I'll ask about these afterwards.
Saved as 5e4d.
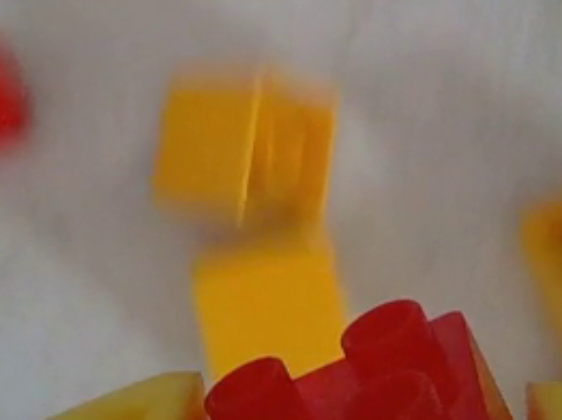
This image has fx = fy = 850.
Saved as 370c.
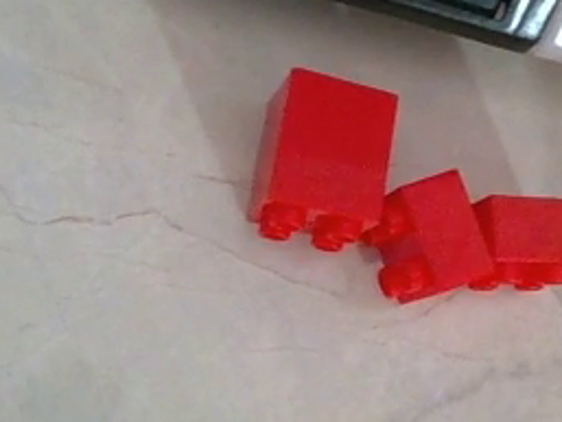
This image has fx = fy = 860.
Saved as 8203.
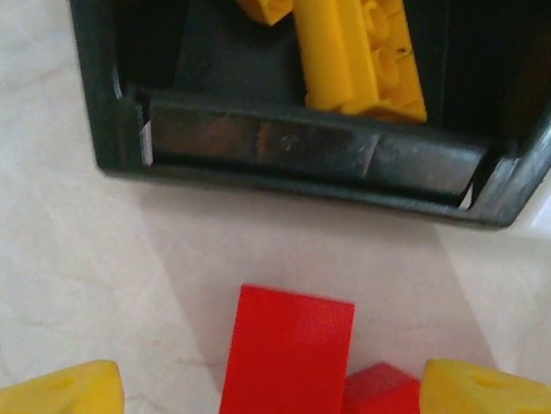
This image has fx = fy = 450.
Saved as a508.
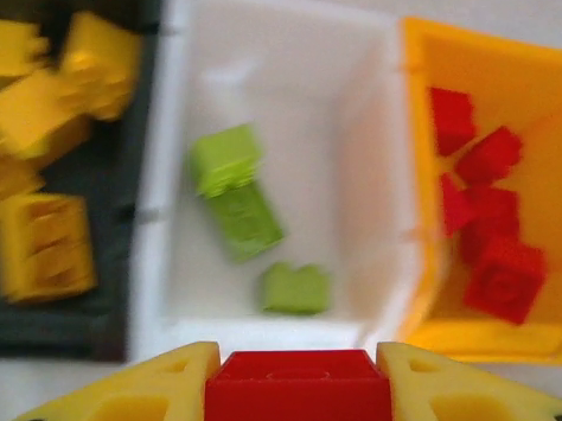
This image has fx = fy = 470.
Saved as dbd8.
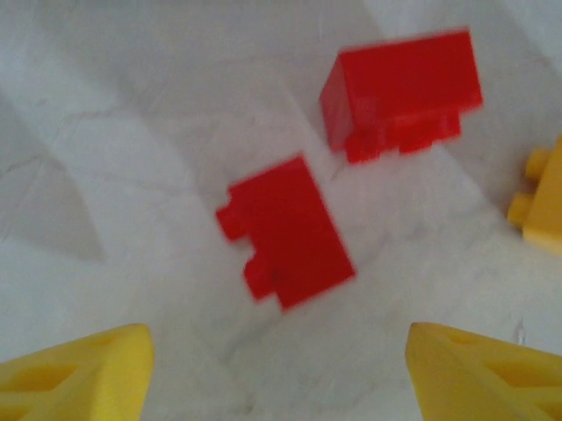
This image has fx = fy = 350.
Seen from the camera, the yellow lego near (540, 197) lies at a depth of 3.9 inches.
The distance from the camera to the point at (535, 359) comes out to 2.7 inches.
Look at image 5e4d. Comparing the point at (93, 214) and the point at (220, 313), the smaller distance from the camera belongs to the point at (220, 313).
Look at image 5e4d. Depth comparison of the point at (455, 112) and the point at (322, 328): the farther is the point at (455, 112).
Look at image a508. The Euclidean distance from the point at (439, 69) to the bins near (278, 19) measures 4.1 inches.
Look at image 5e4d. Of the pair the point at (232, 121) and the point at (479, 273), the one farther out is the point at (479, 273).
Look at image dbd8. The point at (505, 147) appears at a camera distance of 4.4 inches.
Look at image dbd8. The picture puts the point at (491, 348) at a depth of 2.9 inches.
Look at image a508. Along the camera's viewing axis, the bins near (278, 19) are 9.4 inches out.
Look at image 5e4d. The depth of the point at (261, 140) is 7.6 inches.
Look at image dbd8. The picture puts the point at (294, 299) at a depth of 3.1 inches.
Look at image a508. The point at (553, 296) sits 10.6 inches from the camera.
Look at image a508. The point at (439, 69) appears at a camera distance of 10.8 inches.
